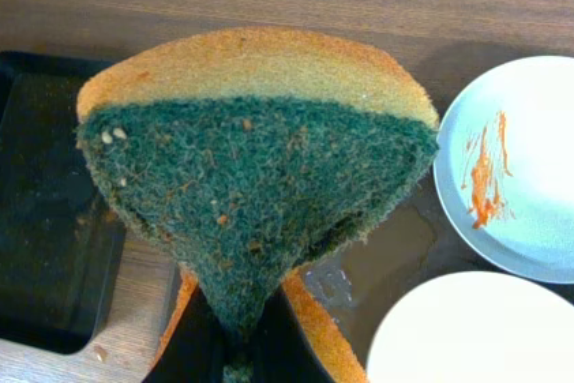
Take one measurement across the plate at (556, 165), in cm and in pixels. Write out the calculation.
True span ≈ 18.8 cm
Edge pixels: (556, 56), (556, 282)
Span in pixels = 282 − 56 = 226 px
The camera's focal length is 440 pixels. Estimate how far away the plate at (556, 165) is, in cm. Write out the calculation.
Distance from the camera = focal length × true span / span in pixels = 440 × 18.8 / 226 = 36.6 cm
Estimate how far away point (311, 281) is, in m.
0.40
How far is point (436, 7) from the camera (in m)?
0.45
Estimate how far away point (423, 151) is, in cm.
7.2
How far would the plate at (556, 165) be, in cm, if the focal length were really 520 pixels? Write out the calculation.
Distance from the camera = focal length × true span / span in pixels = 520 × 18.8 / 226 = 43.3 cm
